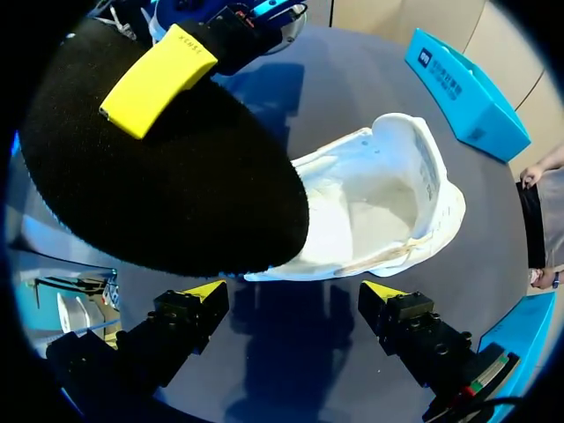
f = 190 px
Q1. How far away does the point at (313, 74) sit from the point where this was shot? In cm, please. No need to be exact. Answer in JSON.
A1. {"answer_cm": 30}

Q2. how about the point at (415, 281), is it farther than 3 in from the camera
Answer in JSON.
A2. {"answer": true}

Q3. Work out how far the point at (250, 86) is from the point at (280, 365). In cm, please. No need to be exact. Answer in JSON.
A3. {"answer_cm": 45}

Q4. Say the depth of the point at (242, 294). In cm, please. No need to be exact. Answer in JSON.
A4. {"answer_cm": 19}

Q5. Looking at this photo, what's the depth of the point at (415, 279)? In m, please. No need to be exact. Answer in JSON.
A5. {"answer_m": 0.19}

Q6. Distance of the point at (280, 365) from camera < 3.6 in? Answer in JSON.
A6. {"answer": false}

